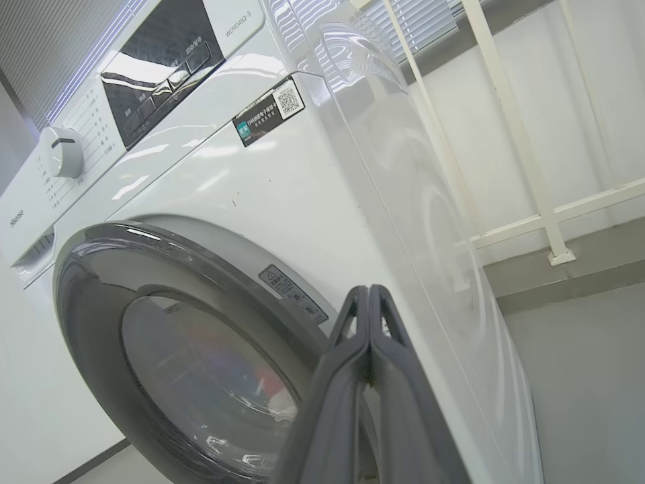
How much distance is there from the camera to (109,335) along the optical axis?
1.501 feet

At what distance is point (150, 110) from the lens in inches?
11.83

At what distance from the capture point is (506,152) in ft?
3.502

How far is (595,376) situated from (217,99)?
2.926 feet

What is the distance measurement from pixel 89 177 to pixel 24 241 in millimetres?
173

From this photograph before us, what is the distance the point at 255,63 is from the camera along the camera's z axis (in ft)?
0.811

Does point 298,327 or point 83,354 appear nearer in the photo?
point 298,327

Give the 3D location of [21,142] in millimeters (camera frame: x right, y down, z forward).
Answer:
(-1364, -451, 1621)

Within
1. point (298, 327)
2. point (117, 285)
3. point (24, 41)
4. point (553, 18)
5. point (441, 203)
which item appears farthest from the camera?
point (24, 41)

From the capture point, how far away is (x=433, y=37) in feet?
3.537

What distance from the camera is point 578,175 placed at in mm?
983

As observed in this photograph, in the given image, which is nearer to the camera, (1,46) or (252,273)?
(252,273)

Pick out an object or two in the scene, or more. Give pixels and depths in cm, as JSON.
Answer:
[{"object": "washing machine door", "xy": [131, 281], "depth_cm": 36.7}]

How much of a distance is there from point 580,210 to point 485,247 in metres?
0.336

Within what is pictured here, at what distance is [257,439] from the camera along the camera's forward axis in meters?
0.508

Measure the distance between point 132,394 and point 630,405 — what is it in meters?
0.899

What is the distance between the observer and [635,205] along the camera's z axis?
3.195 ft

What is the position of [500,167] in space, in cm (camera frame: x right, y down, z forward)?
(60.9, -25.7, 108.8)
